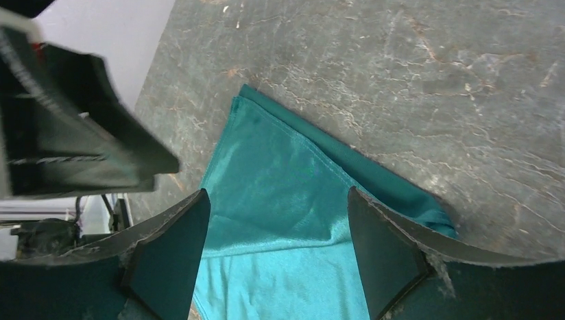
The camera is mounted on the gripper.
estimated depth of the surface at (53,184): 7.4 inches
front-most of the surface at (27,176), the surface at (297,64): the surface at (27,176)
lens-to-surface at (308,210) distance: 9.2 inches
measured depth of the surface at (403,205): 7.1 inches
foreground pick, the surface at (225,231) vs the surface at (472,73): the surface at (472,73)
